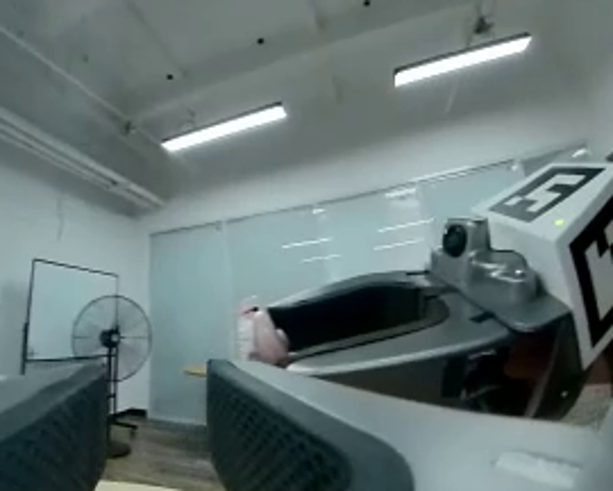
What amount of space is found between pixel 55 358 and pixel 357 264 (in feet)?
10.210

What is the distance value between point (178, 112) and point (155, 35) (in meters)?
1.176

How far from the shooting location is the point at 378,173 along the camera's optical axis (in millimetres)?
4027

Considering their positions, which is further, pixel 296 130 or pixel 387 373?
pixel 296 130

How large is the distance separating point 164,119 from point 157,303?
7.810ft

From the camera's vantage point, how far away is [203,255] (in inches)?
161.69

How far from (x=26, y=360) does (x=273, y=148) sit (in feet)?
11.835

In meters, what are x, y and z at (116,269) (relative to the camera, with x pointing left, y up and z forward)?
(2.284, -0.357, 3.800)

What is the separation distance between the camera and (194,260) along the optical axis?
4.112m

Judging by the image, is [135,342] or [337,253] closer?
[135,342]

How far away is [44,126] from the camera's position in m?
2.586

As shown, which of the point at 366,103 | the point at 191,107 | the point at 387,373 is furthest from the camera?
the point at 366,103

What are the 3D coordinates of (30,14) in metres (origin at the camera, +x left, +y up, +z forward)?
(2.208, 2.022, 1.857)

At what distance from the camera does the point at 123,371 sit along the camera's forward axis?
2.919 meters

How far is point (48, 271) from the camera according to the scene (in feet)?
7.981

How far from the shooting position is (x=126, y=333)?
2968mm

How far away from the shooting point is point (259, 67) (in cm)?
313.7

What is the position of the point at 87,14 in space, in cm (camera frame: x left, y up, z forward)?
(175.5, 204.7, 213.5)

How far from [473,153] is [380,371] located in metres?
4.314

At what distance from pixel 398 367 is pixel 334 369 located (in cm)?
2.4

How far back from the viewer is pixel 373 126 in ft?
13.613

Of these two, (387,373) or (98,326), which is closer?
(387,373)

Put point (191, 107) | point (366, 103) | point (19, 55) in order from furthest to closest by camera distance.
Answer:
point (366, 103) > point (191, 107) > point (19, 55)
